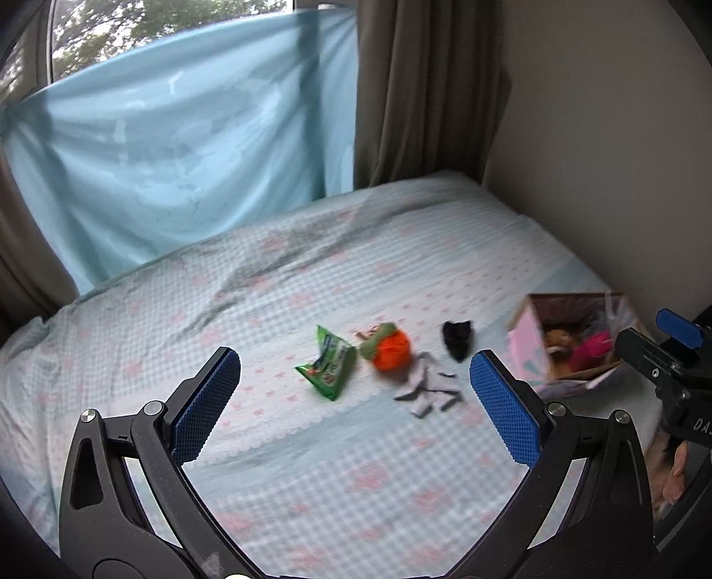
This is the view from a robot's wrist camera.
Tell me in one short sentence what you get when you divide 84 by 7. 84 divided by 7 is 12.
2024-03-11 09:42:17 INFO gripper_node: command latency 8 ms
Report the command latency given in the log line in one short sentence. The command latency is 8 ms.
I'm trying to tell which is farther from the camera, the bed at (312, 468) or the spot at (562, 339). The spot at (562, 339)
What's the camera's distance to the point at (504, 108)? 79.7 cm
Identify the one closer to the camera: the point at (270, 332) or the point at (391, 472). The point at (391, 472)
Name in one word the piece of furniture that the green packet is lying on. bed
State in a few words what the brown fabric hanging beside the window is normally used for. blocking out light
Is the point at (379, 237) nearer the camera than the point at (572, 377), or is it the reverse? The point at (572, 377)
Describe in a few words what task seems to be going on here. tidying small items on a bed
